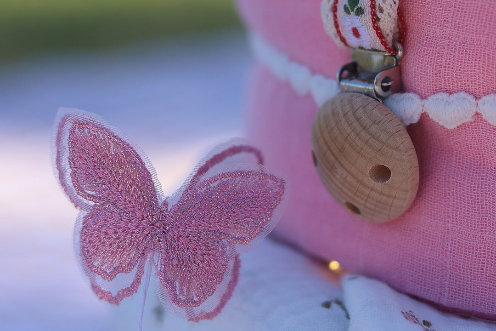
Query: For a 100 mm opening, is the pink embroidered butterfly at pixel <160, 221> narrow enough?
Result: Yes.
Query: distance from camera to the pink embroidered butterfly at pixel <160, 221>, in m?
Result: 0.326 m.
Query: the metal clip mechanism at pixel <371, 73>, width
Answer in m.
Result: 0.017 m.
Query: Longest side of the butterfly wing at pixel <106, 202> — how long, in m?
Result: 0.049 m.
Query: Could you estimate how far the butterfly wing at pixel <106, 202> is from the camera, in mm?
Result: 327 mm.
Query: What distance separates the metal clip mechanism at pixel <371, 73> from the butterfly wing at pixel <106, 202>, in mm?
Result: 78 mm.
